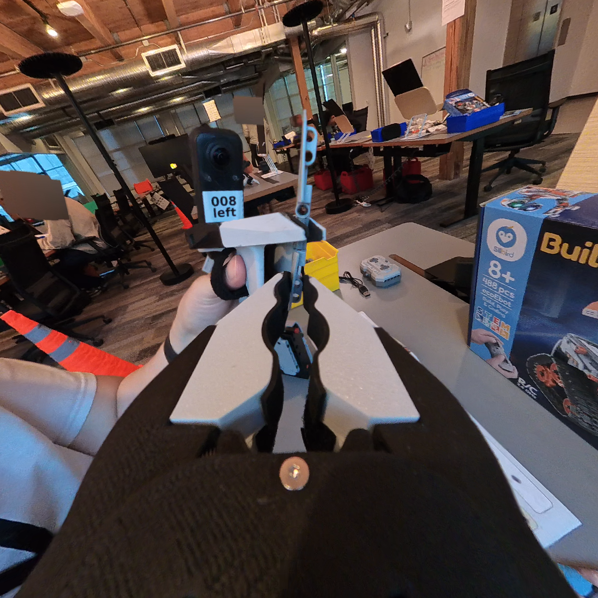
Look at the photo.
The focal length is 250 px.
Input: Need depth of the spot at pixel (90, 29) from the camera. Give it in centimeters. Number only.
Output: 384.5
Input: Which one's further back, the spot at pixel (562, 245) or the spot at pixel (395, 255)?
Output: spot at pixel (395, 255)
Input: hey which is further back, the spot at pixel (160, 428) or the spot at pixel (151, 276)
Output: spot at pixel (151, 276)
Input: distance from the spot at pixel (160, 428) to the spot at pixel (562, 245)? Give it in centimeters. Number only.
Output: 30.4
